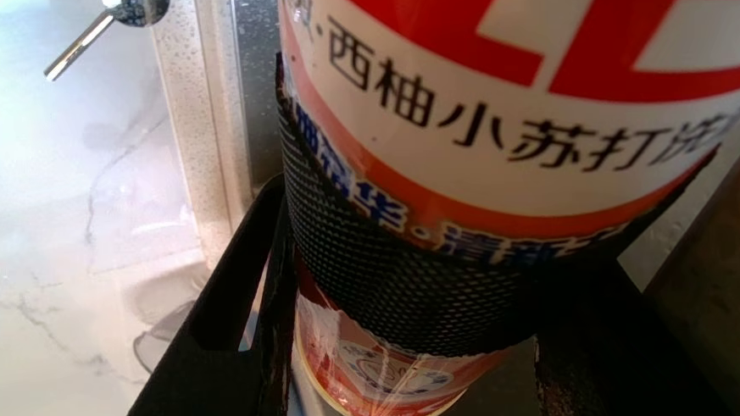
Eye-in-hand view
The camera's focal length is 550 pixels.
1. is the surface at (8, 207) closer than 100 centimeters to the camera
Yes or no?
Yes.
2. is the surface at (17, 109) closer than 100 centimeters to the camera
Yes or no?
Yes.
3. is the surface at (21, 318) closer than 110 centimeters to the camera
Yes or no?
Yes.
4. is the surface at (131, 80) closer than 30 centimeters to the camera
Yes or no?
No.
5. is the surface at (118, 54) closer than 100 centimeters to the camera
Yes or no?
Yes.
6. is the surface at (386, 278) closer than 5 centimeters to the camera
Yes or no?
No.
